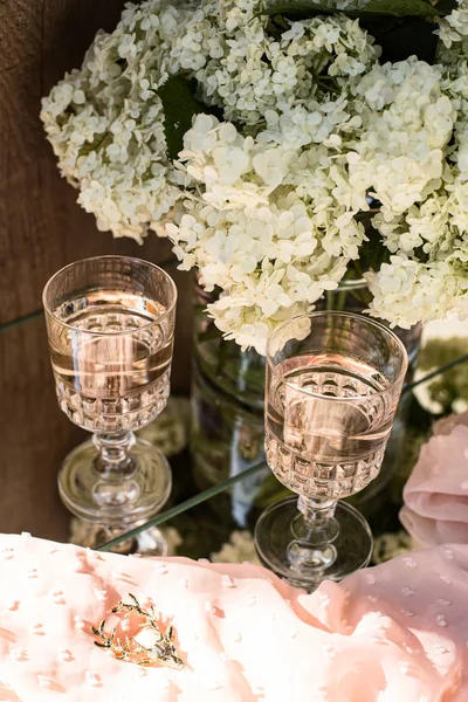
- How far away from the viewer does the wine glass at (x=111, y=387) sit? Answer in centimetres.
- 78.4 centimetres.
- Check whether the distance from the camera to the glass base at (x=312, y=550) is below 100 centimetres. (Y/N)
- Y.
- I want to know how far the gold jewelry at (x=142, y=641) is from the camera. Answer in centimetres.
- 72.5 centimetres.
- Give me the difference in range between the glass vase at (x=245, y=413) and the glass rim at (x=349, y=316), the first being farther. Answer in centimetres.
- 15.1 centimetres.
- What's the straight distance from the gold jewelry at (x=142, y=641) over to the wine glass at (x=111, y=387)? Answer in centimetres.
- 14.1 centimetres.
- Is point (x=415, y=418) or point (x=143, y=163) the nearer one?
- Point (x=143, y=163).
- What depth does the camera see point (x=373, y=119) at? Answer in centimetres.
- 70.5 centimetres.
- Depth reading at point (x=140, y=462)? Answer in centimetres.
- 90.3 centimetres.
